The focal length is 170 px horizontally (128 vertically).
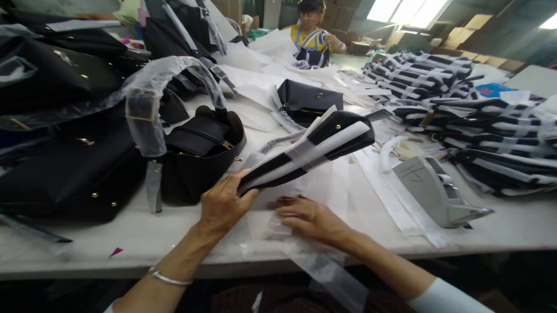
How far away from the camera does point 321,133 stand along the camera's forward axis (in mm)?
274

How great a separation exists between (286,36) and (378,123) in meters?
0.749

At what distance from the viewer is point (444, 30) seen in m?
5.443

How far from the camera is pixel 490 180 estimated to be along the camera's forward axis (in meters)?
0.524

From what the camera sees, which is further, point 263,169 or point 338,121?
point 263,169

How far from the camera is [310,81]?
851 millimetres

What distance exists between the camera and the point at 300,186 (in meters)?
0.452

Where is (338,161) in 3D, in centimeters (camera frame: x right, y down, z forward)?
(19.1, 2.0, 54.0)

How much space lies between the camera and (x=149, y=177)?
29.1 cm

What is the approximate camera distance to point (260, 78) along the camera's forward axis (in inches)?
27.83

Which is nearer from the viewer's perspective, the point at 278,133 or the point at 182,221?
the point at 182,221

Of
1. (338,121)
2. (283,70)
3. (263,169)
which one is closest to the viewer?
(338,121)

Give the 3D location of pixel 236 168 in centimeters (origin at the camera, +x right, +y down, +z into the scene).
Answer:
(-10.5, 3.7, 44.3)

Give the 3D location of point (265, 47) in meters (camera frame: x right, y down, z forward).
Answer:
(-0.066, -0.745, 0.811)

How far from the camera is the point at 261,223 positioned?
0.366 metres

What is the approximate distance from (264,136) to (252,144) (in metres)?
0.073

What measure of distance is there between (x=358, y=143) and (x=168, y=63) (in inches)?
12.24

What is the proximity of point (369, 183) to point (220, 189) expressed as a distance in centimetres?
39.6

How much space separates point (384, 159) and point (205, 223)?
1.776ft

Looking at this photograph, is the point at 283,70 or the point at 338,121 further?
the point at 283,70

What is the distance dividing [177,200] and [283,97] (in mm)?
517

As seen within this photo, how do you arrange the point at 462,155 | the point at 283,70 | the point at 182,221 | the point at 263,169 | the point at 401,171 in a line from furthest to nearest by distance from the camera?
the point at 283,70 → the point at 462,155 → the point at 401,171 → the point at 182,221 → the point at 263,169

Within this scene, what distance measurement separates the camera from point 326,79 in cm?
95.3
